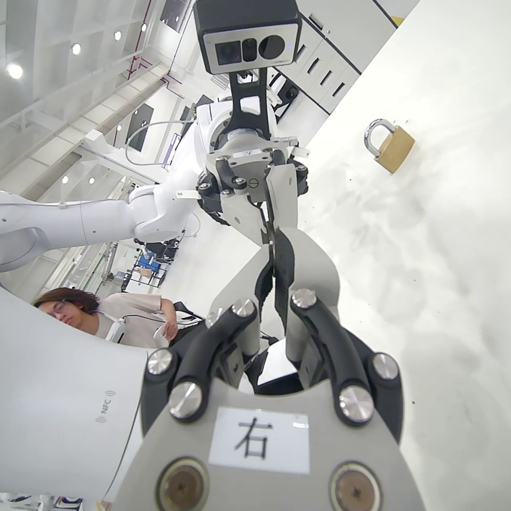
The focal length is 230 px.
For someone facing the camera, would it be right to tell them the brass padlock seen at (397, 144) is on their left compared to the white label seen at (249, 439)?
Answer: yes
Which piece, right or left, would the brass padlock seen at (397, 144) land in if the picture were sliced top to bottom at a point between the brass padlock seen at (397, 144) and the white label seen at (249, 439)?
Answer: right
